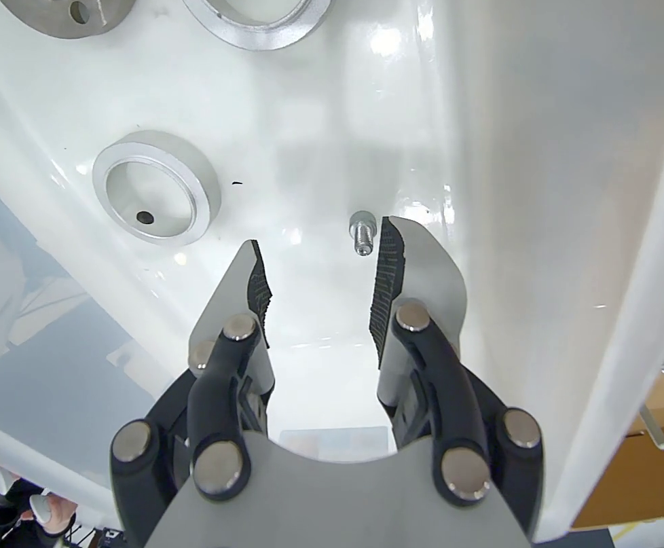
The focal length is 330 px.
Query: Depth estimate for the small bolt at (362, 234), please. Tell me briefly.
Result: The depth of the small bolt at (362, 234) is 13.8 cm.
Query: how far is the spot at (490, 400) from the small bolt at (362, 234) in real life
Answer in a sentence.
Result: Taking depth into account, the small bolt at (362, 234) and the spot at (490, 400) are 8.2 cm apart.
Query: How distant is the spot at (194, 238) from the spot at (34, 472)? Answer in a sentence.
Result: Going straight from the spot at (34, 472) to the spot at (194, 238) covers 10.8 cm.
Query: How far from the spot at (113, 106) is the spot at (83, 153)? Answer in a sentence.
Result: The real-world distance between the spot at (83, 153) and the spot at (113, 106) is approximately 3.1 cm.
